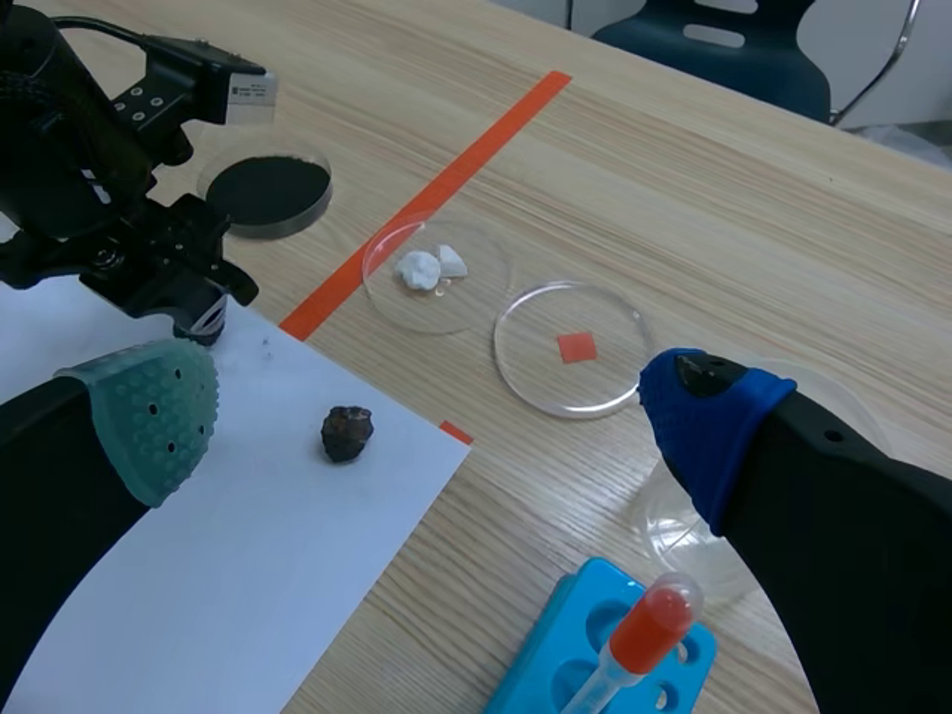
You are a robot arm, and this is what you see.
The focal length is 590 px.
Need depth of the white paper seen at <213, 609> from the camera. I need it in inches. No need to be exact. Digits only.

10

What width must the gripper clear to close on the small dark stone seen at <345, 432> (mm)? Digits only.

24

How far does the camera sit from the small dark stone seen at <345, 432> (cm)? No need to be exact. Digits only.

29

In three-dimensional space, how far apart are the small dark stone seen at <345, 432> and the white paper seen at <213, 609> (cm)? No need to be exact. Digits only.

10

